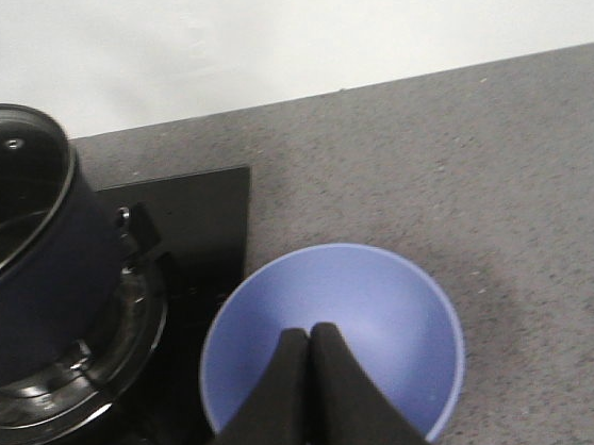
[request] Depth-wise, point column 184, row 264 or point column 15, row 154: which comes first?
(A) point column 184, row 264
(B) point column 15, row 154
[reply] B
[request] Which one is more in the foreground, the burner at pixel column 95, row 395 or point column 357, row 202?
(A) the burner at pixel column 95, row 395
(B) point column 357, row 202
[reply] A
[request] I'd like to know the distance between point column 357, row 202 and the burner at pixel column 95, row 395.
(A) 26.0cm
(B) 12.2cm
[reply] A
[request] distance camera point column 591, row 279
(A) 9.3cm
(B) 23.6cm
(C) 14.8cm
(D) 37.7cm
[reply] D
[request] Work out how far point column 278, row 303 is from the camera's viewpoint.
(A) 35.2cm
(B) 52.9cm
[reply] A
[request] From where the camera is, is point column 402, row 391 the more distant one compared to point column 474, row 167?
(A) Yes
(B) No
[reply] B
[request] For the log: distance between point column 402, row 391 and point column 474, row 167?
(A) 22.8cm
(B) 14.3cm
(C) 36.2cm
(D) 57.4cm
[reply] A
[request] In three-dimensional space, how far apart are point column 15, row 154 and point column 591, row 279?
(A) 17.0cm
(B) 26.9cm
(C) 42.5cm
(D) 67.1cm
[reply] C
